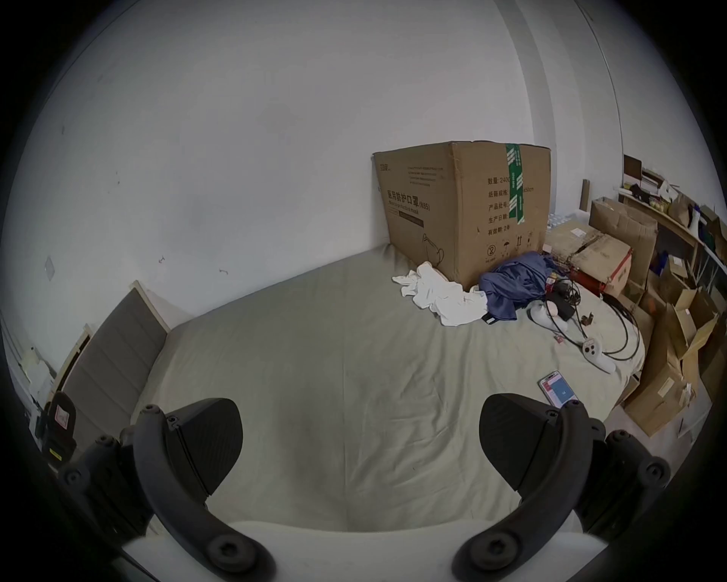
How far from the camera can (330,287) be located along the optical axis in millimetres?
936

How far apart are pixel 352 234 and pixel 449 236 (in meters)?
0.612

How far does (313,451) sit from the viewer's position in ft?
1.250

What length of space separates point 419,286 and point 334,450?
0.575 metres

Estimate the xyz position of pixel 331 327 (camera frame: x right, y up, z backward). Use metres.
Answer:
(-0.109, -0.120, -0.715)

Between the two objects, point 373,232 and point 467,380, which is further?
point 373,232

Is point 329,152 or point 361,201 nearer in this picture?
point 329,152

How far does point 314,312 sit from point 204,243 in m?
0.712

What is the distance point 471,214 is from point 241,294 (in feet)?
3.810

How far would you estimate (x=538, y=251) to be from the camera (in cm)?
72.5

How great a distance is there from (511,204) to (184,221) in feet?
4.623

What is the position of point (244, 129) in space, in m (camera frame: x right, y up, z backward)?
(-0.543, 0.733, -0.694)

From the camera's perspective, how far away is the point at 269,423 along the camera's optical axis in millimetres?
454

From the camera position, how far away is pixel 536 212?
24.37 inches

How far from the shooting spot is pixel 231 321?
88.5 centimetres

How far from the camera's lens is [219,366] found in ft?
2.143

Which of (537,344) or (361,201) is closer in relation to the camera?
(537,344)

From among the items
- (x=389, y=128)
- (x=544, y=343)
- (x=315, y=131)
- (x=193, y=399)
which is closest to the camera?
(x=544, y=343)

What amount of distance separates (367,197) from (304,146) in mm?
407

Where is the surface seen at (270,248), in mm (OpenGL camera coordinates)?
(-475, 219, -1024)

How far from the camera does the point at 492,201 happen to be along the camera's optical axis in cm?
54.2

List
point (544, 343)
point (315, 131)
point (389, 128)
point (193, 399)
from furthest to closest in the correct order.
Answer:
point (389, 128) → point (315, 131) → point (193, 399) → point (544, 343)

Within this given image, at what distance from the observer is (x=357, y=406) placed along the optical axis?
1.517 feet
